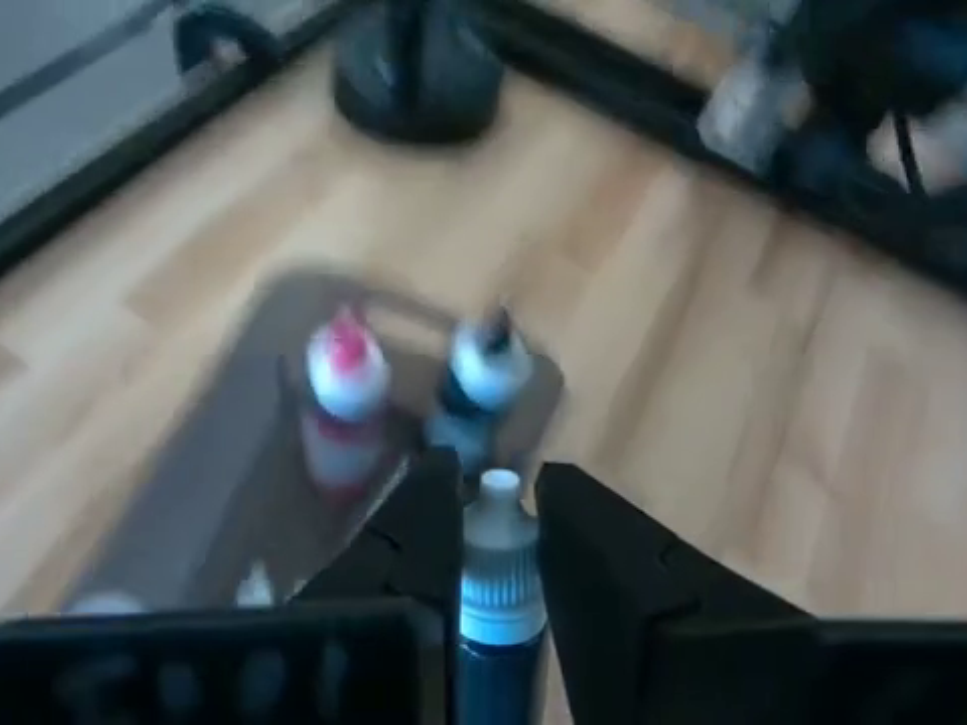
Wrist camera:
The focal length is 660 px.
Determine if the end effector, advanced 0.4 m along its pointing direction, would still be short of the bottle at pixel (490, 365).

No

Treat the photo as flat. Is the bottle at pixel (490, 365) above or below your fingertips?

Above

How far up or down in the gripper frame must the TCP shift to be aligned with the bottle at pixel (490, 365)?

Down: 0.037 m

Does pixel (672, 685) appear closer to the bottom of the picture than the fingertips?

Yes

